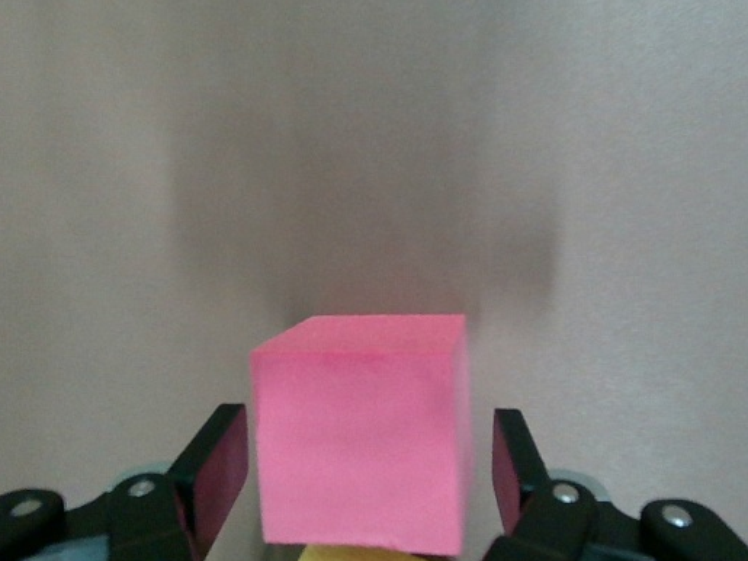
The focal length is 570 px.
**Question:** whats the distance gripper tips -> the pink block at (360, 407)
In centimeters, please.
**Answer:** 1.4 centimeters.

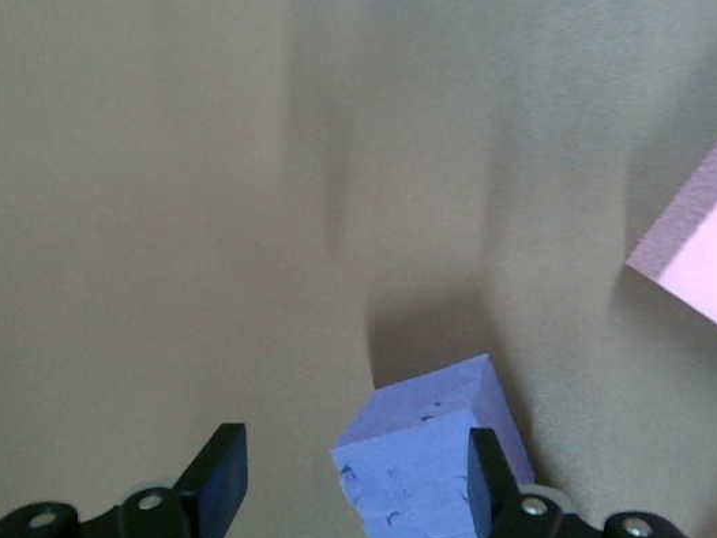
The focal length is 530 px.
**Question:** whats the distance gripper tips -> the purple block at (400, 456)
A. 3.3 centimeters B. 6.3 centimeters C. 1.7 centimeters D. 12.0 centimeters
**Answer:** A

